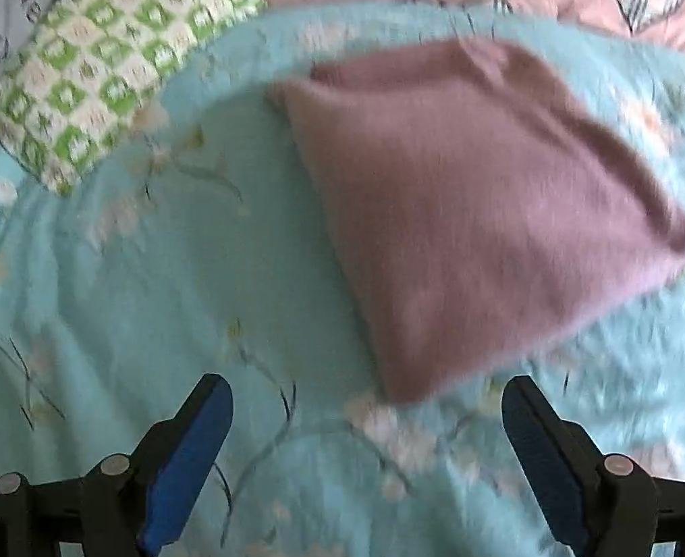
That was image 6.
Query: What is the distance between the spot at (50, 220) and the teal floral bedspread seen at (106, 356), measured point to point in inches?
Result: About 6.6 inches.
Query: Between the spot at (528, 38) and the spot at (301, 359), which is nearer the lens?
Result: The spot at (301, 359).
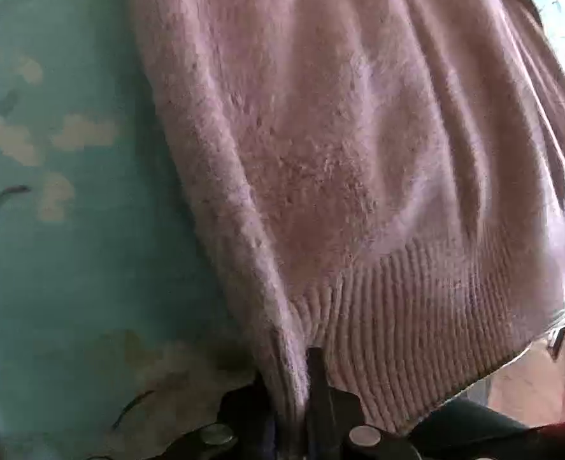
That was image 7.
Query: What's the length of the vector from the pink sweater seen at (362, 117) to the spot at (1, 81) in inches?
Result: About 5.5 inches.
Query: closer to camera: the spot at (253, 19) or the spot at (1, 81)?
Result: The spot at (1, 81).
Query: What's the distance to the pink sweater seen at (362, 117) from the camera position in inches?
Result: About 6.1 inches.
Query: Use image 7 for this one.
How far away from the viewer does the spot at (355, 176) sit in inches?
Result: About 5.7 inches.
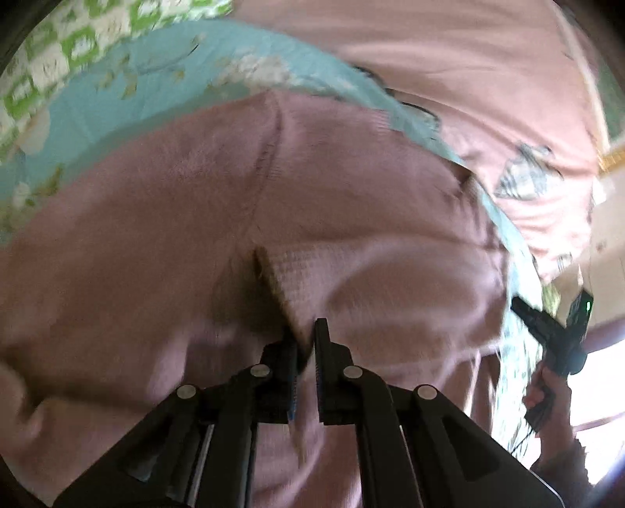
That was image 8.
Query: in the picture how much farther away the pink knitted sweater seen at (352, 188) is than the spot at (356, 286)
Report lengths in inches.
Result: About 1.3 inches.
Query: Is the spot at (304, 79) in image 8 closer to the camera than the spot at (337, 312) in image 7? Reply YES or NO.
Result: NO.
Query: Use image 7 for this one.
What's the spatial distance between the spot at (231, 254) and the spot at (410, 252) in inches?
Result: About 3.3 inches.
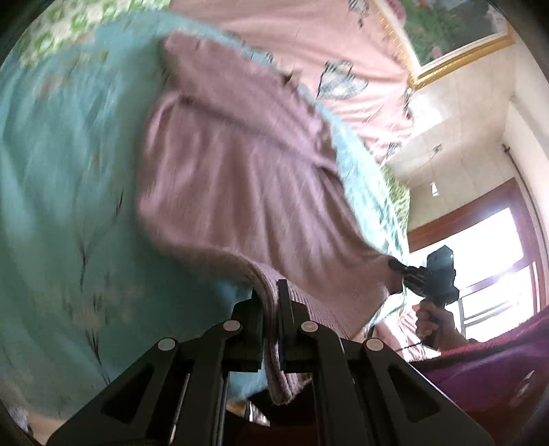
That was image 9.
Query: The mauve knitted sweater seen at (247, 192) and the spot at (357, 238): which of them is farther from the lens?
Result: The spot at (357, 238).
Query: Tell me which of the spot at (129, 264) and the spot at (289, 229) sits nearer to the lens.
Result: The spot at (129, 264).
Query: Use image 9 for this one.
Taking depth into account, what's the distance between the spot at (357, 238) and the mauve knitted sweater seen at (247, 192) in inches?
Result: About 9.5 inches.
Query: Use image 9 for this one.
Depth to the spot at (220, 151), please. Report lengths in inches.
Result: About 10.3 inches.
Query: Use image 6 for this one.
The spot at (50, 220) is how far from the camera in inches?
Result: About 11.8 inches.
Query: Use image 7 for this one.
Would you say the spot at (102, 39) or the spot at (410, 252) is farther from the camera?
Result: The spot at (410, 252).
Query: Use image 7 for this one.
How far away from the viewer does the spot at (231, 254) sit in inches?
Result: About 4.1 inches.
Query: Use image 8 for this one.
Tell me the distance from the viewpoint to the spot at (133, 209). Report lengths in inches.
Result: About 4.7 inches.
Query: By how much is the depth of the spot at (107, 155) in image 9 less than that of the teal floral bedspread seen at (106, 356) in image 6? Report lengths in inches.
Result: 2.3 inches.
